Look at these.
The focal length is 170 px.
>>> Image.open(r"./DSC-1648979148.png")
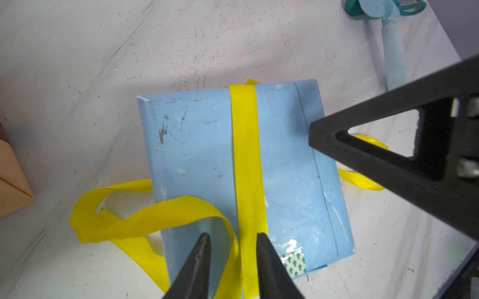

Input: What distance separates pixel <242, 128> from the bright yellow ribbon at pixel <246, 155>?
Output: 1.8 centimetres
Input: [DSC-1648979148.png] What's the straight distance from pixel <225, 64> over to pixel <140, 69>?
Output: 9.8 centimetres
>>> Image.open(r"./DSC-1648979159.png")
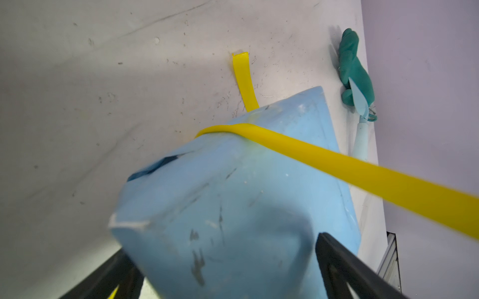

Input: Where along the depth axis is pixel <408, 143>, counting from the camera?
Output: 46.3 centimetres
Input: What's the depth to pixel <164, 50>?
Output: 13.2 centimetres
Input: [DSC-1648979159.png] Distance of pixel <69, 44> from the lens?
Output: 9.9 centimetres
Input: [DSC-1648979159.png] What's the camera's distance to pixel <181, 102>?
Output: 13.8 centimetres
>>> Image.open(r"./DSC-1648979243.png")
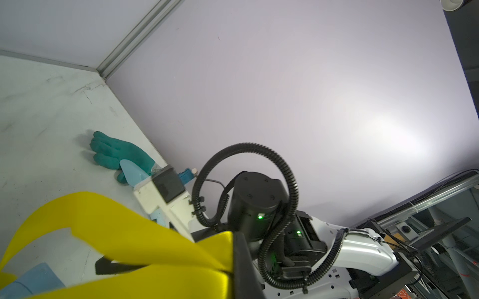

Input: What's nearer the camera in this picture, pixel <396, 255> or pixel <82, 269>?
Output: Pixel <82, 269>
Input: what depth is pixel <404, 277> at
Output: 29.2 centimetres
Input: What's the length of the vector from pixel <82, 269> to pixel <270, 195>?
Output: 32.6 centimetres
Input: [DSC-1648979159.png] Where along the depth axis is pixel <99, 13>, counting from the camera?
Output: 10.8 centimetres
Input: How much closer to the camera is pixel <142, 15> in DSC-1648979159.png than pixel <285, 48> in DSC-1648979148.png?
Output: 11.0 centimetres
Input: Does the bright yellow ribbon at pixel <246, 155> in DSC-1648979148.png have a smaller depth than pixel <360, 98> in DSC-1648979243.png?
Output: Yes
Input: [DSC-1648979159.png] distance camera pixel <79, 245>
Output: 9.7 centimetres
